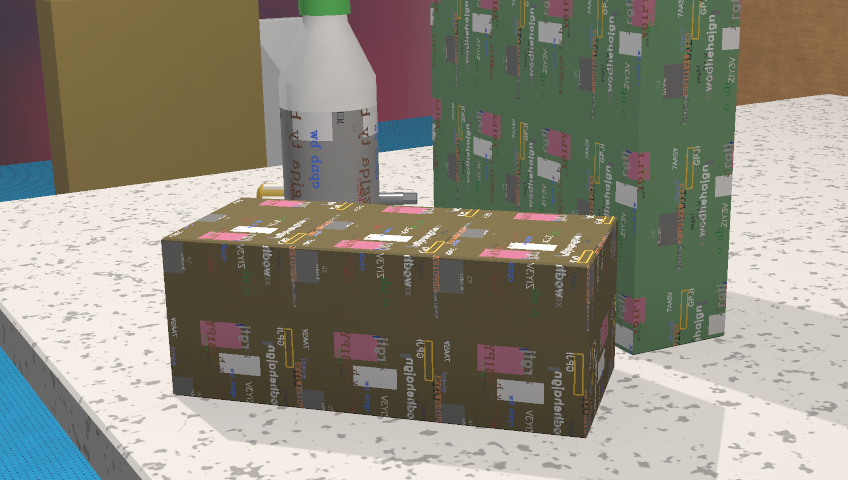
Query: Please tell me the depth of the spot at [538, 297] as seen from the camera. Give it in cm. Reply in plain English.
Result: 46.5 cm, roughly.
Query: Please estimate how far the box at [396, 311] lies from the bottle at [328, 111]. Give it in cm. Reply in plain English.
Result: 22.0 cm
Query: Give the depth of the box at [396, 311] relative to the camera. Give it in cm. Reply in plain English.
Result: Its depth is about 48.4 cm.
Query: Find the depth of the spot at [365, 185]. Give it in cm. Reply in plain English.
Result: The depth is 69.4 cm.
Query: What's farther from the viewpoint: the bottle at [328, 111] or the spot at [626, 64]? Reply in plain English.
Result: The bottle at [328, 111] is the more distant one.
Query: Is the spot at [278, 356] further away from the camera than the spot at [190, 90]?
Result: No.
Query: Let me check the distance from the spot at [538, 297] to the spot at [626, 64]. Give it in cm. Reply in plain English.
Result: ~13.4 cm
